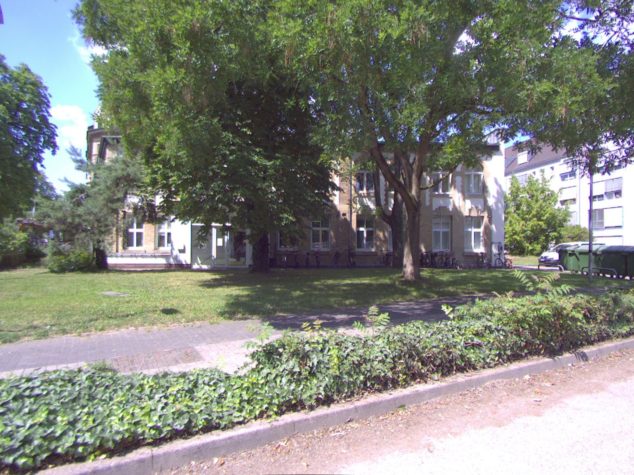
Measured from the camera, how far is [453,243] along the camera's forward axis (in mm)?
25536

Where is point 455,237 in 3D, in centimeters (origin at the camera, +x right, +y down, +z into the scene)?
(901, -1, 2560)

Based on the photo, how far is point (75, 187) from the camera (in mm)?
18341

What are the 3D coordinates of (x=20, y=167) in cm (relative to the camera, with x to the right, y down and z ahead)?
(-1950, -441, 2519)

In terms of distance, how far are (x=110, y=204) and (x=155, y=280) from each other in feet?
18.4

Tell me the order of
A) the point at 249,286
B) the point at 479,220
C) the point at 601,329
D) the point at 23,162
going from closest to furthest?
the point at 601,329
the point at 249,286
the point at 479,220
the point at 23,162

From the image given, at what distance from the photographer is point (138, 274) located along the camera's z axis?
14704mm

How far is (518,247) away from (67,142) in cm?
4027

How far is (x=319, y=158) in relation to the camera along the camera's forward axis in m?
5.23

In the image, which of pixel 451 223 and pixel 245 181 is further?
pixel 451 223

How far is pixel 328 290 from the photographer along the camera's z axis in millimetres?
10024

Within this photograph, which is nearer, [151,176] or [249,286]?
[249,286]

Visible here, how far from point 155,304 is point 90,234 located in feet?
38.5

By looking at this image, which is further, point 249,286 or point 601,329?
point 249,286

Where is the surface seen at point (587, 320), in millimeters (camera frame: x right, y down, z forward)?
(3748, 1103, 5499)

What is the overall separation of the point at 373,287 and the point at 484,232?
58.7 ft

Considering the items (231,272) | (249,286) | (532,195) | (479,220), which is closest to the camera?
(249,286)

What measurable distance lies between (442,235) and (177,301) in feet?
70.1

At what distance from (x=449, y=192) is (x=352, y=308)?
20.1 m

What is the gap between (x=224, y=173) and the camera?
11.2 meters

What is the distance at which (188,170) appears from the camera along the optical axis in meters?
11.3

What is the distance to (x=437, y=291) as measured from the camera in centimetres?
1004

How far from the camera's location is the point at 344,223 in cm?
2497
